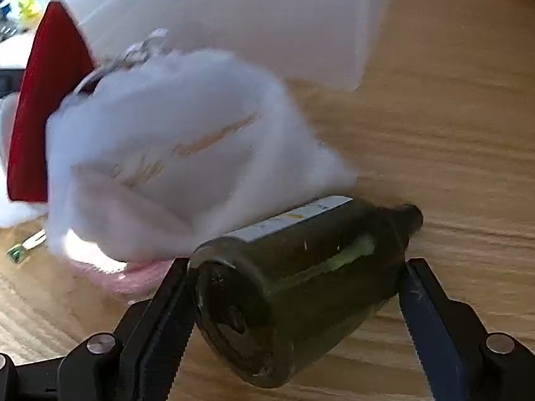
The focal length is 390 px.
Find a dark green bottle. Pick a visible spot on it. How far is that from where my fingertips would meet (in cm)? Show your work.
Where the fingertips would meet: pixel (300, 277), depth ≈ 12.9 cm
Dark green bottle: pixel (288, 284), depth ≈ 8.7 cm
Forward = object depth - fingertip depth = 8.7 - 12.9 = -4.2 cm
Right of the fingertips ≈ -0.3 cm
Down from the fingertips ≈ -1.0 cm
Straight-line distance = sqrt(forward^2 + right^2 + down^2) = sqrt((-4.2)^2 + (-0.3)^2 + (-1.0)^2) = 4.3 cm
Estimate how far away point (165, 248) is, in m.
0.12
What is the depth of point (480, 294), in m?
0.14
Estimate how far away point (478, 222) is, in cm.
16.0
